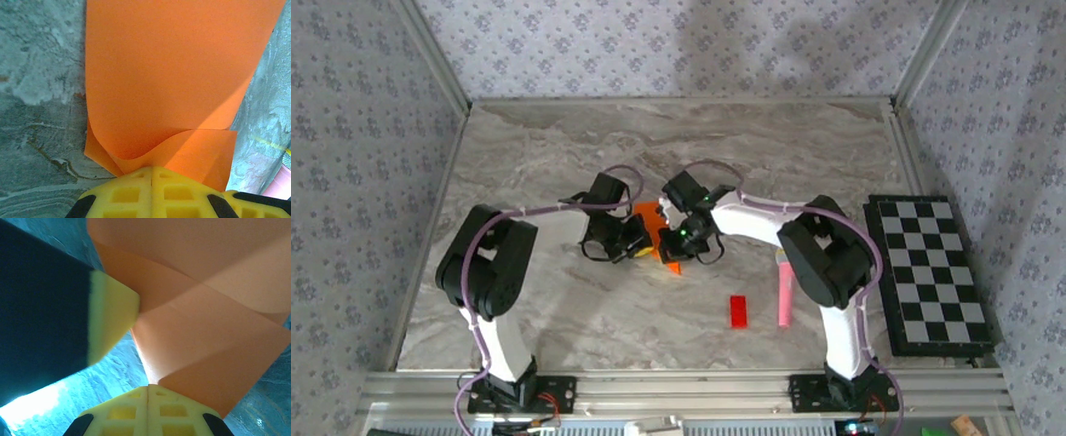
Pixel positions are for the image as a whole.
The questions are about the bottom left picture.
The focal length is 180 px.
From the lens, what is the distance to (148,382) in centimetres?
10.5

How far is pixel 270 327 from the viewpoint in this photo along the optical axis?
0.07 metres

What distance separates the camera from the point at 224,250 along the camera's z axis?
6.9 cm

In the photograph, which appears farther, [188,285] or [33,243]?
[188,285]

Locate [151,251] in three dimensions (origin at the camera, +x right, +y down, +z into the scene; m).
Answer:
(0.002, -0.036, 0.083)

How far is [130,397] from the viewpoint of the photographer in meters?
0.08

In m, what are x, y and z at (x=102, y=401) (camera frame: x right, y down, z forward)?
(-0.032, 0.055, 0.131)

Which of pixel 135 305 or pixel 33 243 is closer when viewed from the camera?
pixel 33 243

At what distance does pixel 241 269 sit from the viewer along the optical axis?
0.07m

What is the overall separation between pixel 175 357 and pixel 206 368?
0.01 metres

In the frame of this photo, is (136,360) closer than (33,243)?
No

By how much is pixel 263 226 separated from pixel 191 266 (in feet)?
0.09

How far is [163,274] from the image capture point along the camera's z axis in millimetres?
82

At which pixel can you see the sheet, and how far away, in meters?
(213, 349), 0.077 meters

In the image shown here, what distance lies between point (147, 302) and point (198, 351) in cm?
3.4

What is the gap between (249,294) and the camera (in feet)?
0.23

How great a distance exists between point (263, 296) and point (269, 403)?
0.154 ft

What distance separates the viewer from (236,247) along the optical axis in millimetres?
67
